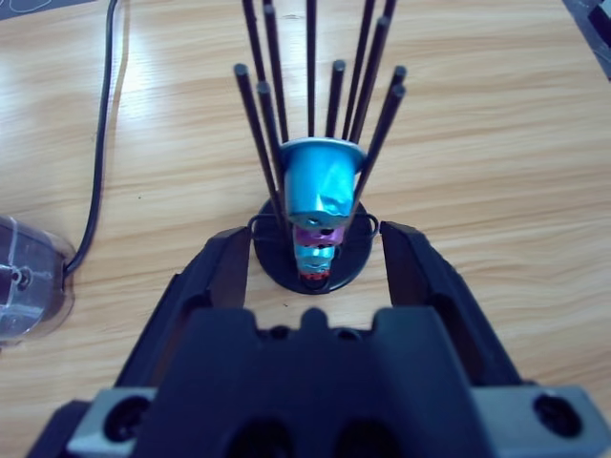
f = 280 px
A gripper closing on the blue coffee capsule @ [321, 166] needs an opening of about 1.0 in.
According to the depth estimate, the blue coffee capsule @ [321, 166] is 3.8 in from the camera.
